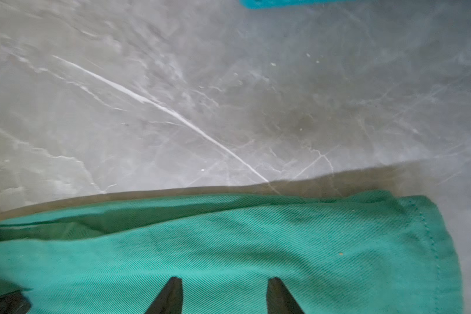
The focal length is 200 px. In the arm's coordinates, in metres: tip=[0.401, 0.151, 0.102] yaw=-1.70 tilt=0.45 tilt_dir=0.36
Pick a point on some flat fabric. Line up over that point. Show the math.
Flat fabric: pixel (238, 242)
Going straight down, the gripper lands at: (239, 229)
Offset right in the image ≈ -0.001 m
Offset up in the image ≈ -0.010 m
Image right, in the arm's axes = (cos(yaw), sin(yaw)) = (cos(-1.70), sin(-1.70)) = (-0.129, -0.992)
Image up, in the arm's axes = (-sin(yaw), cos(yaw)) = (0.992, -0.129)
Move = offset right · image right + offset up · image up = -0.001 · (-0.129, -0.992) + (-0.010) · (0.992, -0.129) = (-0.010, 0.002) m
Goal = tip + move = (0.401, 0.151) + (-0.010, 0.002) = (0.391, 0.153) m
Distance to move = √((-0.010)² + 0.002²) = 0.010 m
Lined up already (within 0.02 m)? 0.010 < 0.02, so yes
